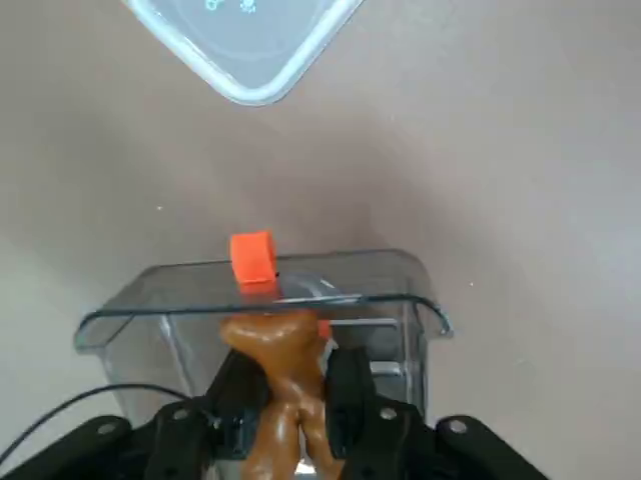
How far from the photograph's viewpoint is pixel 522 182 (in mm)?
241

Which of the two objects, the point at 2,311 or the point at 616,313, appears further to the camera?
the point at 2,311

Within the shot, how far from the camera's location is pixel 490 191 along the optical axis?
246 millimetres

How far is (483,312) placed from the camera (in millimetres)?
282

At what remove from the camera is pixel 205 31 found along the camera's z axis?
223 mm

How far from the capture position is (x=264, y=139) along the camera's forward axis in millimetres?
246

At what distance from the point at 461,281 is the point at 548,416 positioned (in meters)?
0.151

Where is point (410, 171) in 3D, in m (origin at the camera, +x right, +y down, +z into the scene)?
(0.055, -0.046, 0.246)

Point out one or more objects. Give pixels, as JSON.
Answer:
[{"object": "clear bin", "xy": [386, 273]}]

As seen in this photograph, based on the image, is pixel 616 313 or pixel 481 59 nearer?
pixel 481 59

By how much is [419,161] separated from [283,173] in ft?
0.285

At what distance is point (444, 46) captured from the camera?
215 millimetres

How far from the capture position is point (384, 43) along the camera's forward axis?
0.714 ft

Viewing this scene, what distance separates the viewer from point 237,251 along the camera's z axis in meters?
0.140

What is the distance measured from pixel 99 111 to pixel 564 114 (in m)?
0.287

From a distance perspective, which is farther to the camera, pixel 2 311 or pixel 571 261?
pixel 2 311

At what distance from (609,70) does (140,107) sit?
0.277 m

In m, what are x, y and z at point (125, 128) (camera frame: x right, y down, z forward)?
(-0.130, -0.076, 0.252)
